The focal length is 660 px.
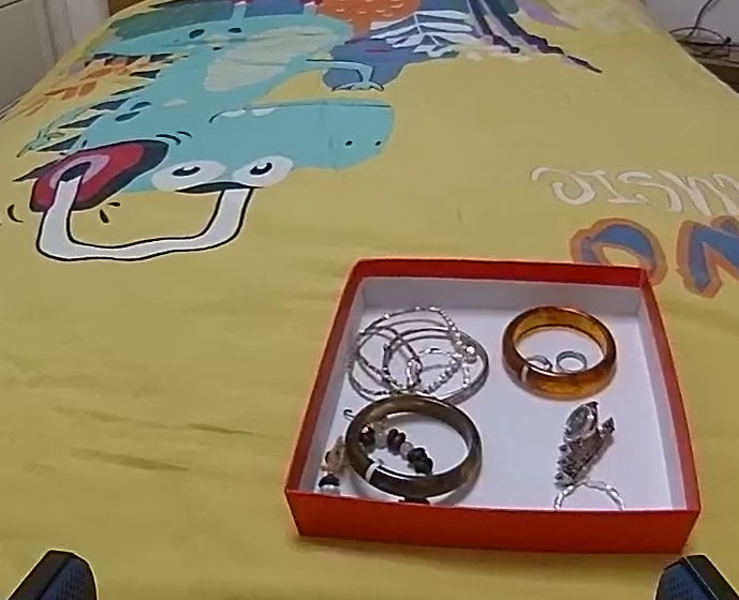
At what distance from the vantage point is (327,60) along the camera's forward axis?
112.5 cm

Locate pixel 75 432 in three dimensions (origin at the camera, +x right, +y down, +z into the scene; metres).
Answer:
(-0.196, 0.085, 0.403)

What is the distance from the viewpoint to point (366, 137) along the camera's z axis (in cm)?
77.0

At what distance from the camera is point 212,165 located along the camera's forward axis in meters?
0.725

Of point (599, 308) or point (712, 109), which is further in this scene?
point (712, 109)

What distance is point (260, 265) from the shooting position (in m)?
0.537

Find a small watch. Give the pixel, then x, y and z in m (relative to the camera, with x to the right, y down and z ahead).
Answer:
(587, 445), at (0.123, 0.081, 0.353)

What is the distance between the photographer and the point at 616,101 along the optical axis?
2.900 feet

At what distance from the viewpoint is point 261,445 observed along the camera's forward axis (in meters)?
0.381

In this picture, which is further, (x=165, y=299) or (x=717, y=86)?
(x=717, y=86)

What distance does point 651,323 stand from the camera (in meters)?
0.399

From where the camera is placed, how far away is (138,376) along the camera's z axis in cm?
43.9

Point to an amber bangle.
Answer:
(560, 351)

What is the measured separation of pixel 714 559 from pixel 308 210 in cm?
45.0

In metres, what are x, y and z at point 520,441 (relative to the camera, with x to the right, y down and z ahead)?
(0.086, 0.080, 0.364)

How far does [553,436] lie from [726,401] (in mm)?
121

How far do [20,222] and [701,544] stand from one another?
2.396ft

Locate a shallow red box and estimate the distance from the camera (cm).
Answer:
(496, 525), 29.2 cm

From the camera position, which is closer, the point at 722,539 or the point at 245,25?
the point at 722,539

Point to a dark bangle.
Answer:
(412, 464)

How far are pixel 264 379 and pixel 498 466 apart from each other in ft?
0.536
